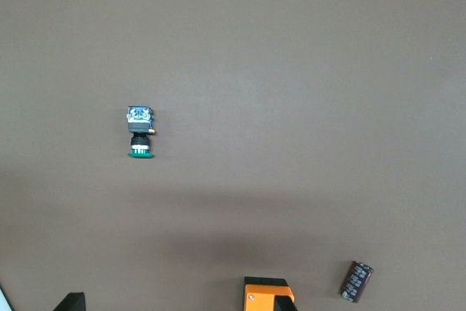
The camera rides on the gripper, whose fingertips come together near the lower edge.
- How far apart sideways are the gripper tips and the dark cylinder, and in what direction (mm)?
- Roughly 260 mm right.
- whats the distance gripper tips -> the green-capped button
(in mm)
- Looks like 375 mm.
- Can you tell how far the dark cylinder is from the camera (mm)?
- Roughly 512 mm from the viewpoint.
